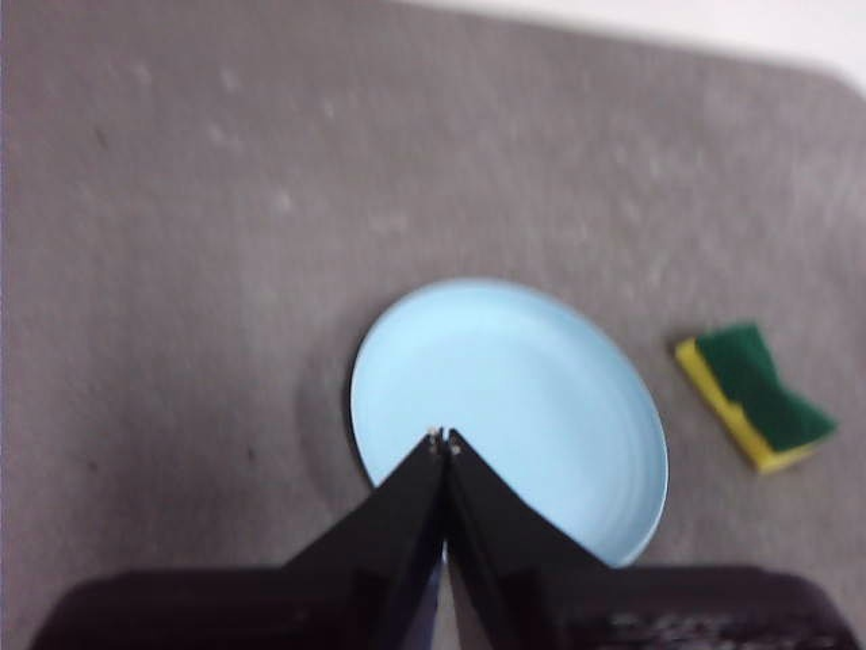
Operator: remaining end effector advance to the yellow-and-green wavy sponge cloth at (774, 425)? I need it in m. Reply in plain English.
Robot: Depth-wise, along the approach, the yellow-and-green wavy sponge cloth at (774, 425) lies in front of the fingers by 0.257m.
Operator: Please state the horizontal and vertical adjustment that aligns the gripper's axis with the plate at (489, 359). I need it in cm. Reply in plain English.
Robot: To line the gripper up with the plate at (489, 359) in its own frame, it should move 3.1cm right and 9.6cm down.
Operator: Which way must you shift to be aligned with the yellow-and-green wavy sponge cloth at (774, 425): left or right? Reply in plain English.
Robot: The lateral correction needed for the yellow-and-green wavy sponge cloth at (774, 425) is to the right.
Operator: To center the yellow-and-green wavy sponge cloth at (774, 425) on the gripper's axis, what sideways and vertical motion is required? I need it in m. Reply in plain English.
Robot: The in-plane displacement from the gripper axis to the yellow-and-green wavy sponge cloth at (774, 425) amounts to 0.226m right and 0.140m down.
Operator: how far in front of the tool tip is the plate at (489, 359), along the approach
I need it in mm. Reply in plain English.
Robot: Projected onto the approach axis, the distance from the fingertips to the plate at (489, 359) comes to 268mm.
